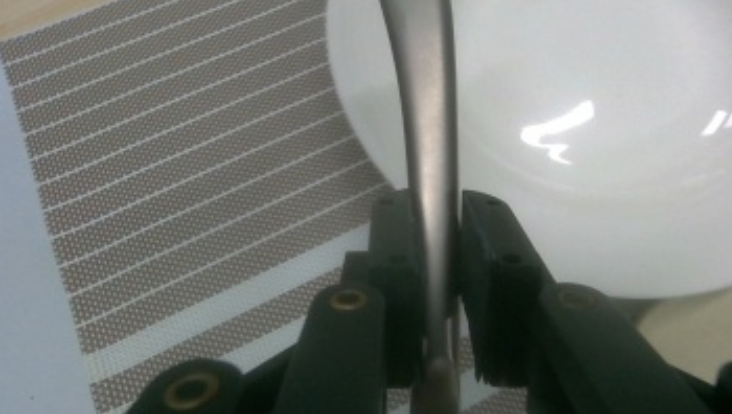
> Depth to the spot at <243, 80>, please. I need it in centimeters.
About 20.6 cm
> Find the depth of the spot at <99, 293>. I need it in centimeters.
About 18.4 cm
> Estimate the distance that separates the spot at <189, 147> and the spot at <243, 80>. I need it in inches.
About 1.5 in
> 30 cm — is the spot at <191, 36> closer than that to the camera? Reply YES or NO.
YES
